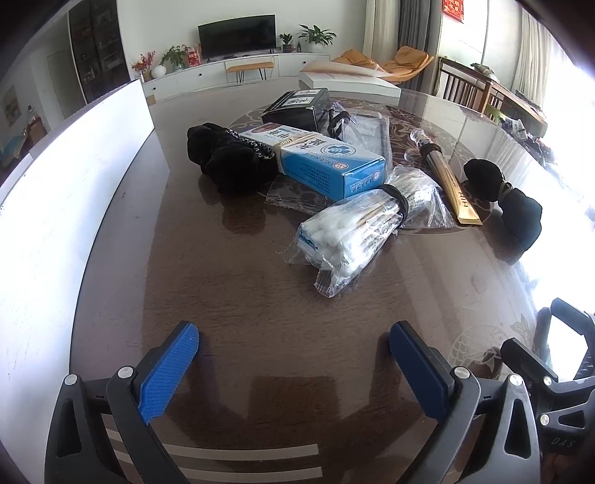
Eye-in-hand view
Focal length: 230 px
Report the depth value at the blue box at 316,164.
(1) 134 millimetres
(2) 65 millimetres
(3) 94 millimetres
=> 1
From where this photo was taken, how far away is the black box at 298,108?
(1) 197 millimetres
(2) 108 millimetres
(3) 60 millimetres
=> 1
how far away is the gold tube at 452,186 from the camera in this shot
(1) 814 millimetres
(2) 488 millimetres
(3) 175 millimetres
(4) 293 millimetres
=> 3
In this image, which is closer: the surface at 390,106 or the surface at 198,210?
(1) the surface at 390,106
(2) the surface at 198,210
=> 2
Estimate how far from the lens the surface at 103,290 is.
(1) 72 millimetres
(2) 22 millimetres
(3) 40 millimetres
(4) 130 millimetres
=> 4
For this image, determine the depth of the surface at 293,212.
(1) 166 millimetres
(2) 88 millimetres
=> 1
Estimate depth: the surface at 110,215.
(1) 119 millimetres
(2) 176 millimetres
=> 2
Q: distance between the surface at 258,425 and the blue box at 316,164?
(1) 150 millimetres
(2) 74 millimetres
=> 1
